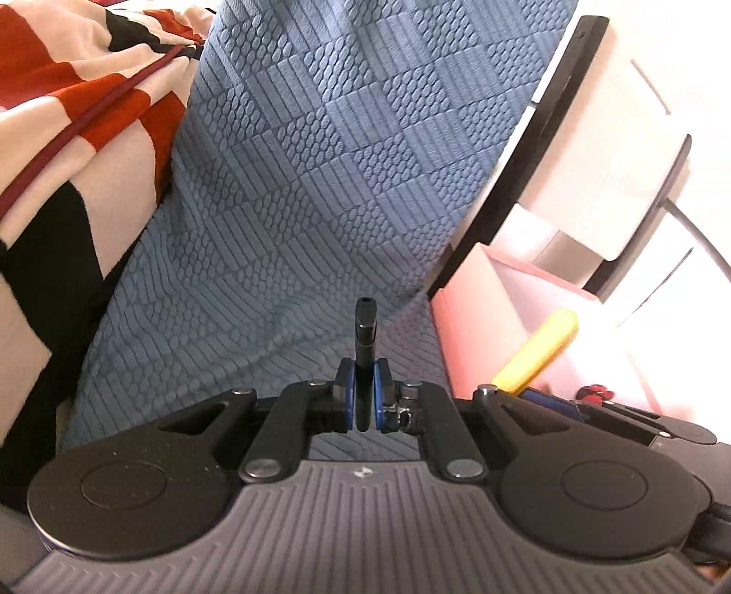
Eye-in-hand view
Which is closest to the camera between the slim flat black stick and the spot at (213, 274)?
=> slim flat black stick
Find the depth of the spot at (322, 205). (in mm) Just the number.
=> 392
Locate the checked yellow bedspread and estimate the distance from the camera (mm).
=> not in view
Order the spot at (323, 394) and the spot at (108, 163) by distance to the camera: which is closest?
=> spot at (323, 394)
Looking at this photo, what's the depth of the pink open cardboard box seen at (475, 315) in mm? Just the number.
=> 393
